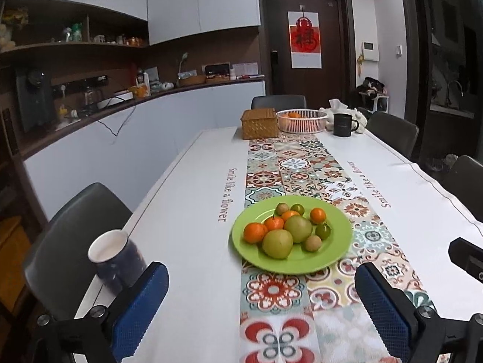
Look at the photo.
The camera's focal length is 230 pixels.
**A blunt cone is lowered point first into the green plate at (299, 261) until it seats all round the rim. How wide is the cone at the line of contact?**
approx. 199 millimetres

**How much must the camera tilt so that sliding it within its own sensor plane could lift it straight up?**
approx. 27 deg

